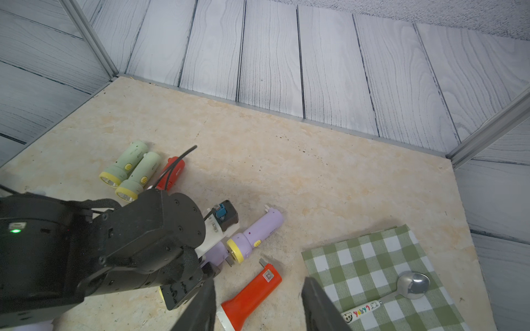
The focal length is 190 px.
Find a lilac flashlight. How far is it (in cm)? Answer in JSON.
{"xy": [243, 242], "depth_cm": 33.7}
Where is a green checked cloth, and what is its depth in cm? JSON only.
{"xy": [356, 267], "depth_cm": 33.8}
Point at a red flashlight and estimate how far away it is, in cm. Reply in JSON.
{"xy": [234, 309], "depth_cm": 28.7}
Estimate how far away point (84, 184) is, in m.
0.438
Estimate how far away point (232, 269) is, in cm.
34.9
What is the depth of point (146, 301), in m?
0.322
